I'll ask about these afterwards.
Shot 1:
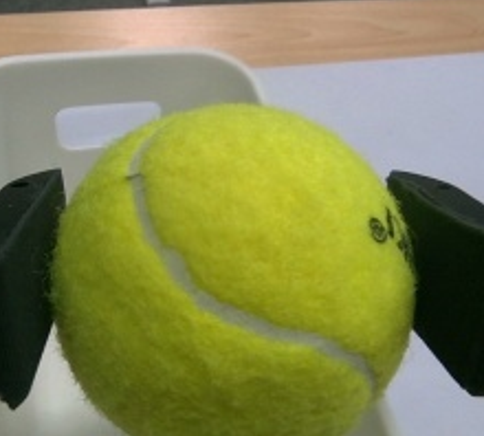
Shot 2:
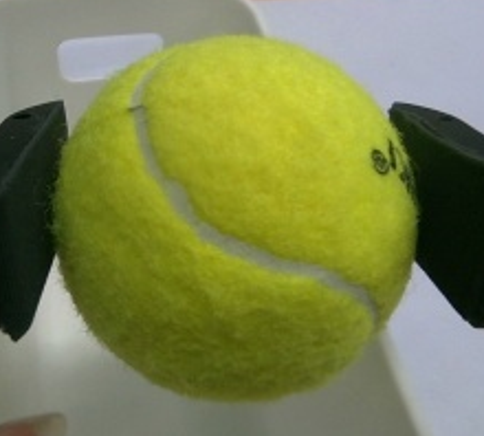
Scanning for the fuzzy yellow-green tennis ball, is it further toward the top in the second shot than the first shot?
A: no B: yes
B
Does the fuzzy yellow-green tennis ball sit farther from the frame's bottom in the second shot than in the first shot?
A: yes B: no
A
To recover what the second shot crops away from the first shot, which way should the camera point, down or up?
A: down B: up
B
